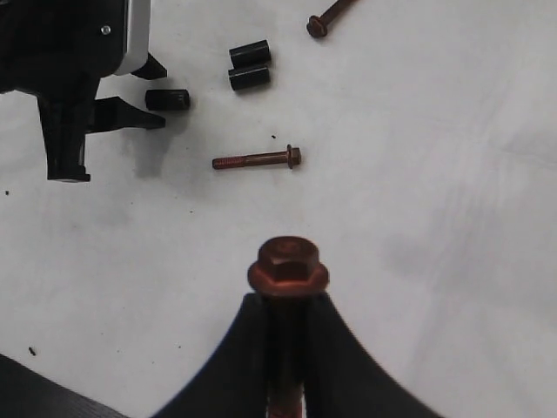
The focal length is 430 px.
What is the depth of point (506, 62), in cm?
37.4
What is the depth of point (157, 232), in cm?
36.0
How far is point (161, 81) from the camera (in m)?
0.39
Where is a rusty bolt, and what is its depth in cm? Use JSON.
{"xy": [289, 270], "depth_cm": 9.5}
